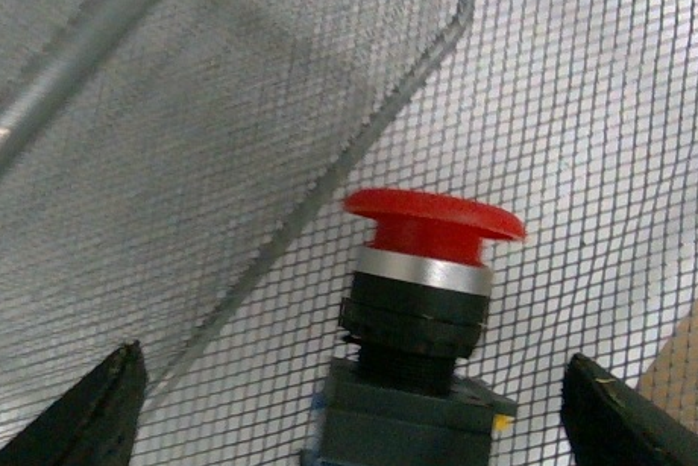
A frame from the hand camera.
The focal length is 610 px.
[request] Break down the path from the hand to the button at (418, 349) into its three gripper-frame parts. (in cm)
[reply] right: 1.6; down: 0.9; forward: 1.0
